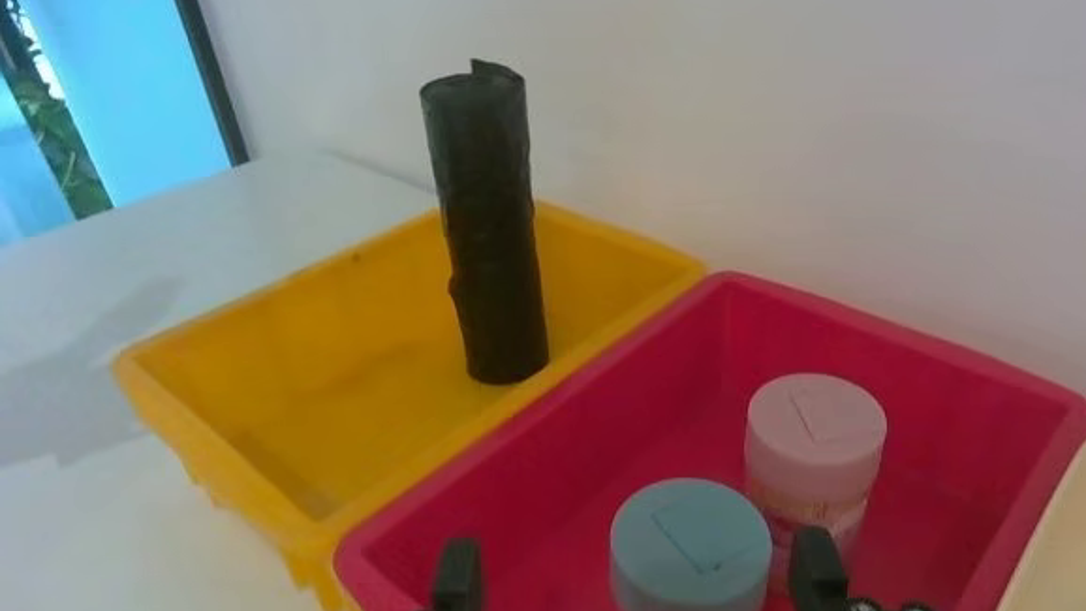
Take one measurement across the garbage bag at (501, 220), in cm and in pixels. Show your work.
Actual span ≈ 4.3 cm
Opposite edges: (444, 228), (533, 216)
Span in pixels = √((533 - 444)² + (228 - 216)²) = 90 px
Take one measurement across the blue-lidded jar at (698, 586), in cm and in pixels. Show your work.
Actual span ≈ 4.4 cm
Opposite edges: (613, 586), (765, 586)
Span in pixels = 765 - 613 = 152 px
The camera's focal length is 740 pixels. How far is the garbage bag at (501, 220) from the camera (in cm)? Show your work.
Distance = focal length × actual span / span in pixels = 740 × 4.3 / 90 = 35.4 cm
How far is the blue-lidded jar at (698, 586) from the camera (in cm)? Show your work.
Distance = focal length × actual span / span in pixels = 740 × 4.4 / 152 = 21.4 cm
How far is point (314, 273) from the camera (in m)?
0.385
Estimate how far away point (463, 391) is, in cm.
40.7
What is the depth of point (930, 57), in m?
0.316
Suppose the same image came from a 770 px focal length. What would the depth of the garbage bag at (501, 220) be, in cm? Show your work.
Distance = focal length × actual span / span in pixels = 770 × 4.3 / 90 = 36.8 cm
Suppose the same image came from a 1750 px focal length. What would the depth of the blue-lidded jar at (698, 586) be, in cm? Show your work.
Distance = focal length × actual span / span in pixels = 1750 × 4.4 / 152 = 50.7 cm
